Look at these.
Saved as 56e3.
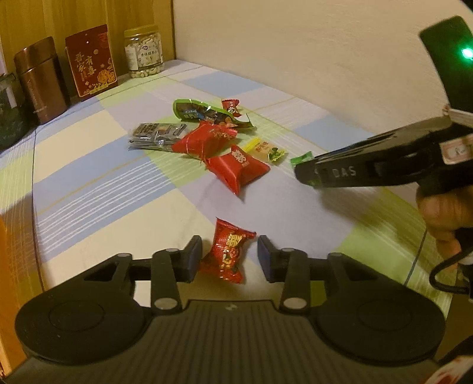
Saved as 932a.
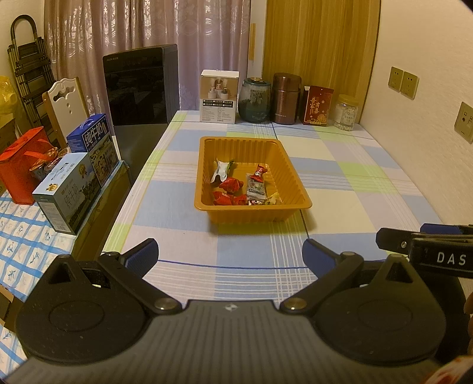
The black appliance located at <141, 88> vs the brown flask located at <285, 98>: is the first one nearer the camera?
no
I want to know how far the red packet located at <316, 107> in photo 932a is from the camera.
~0.779 m
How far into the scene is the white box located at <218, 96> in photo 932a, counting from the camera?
~0.731 m
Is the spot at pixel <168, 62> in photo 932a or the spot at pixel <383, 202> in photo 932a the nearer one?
the spot at pixel <383, 202> in photo 932a
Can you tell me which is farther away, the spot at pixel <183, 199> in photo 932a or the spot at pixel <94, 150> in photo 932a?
the spot at pixel <94, 150> in photo 932a
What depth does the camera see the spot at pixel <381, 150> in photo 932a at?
~0.715 m
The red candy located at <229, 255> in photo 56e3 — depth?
~0.147 m
